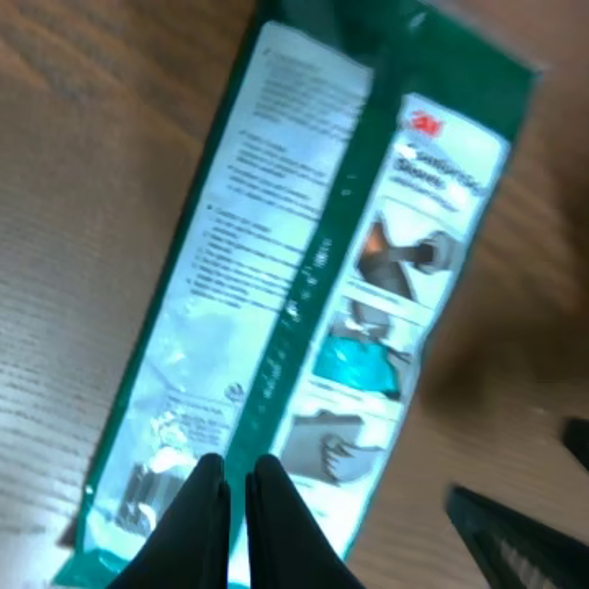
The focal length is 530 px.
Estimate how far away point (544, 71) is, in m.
0.258
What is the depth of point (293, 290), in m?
0.233
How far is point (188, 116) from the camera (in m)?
0.225
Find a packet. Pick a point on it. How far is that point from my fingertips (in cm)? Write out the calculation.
Where the fingertips would meet: at (227, 483), depth ≈ 9.5 cm
Packet: at (368, 116), depth ≈ 23.0 cm
Forward = object depth - fingertip depth = 23.0 - 9.5 = 13.5 cm
Right of the fingertips ≈ 6.0 cm
Down from the fingertips ≈ -11.1 cm
Total distance = √(forward² + right² + down²) = √(13.5² + 6.0² + (-11.1)²) = 18.5 cm
